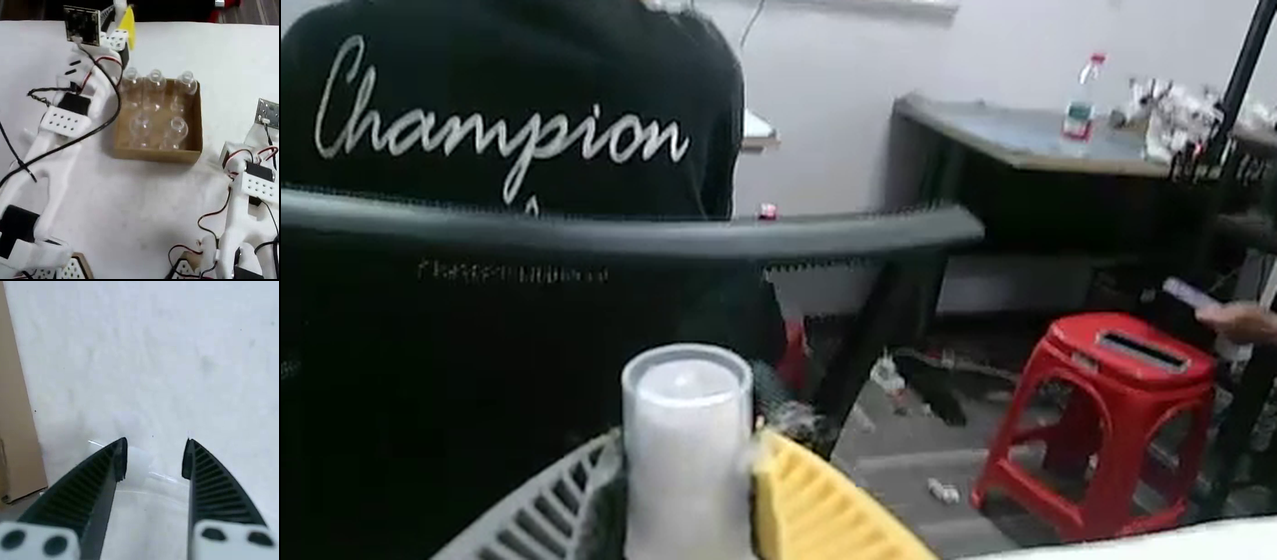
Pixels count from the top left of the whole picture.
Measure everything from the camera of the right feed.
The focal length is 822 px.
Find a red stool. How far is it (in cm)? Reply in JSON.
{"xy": [1111, 394], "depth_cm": 152.4}
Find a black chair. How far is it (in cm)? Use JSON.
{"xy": [493, 236], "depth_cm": 37.7}
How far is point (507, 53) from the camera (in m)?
0.553
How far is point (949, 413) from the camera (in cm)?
200.4
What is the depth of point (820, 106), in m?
2.156
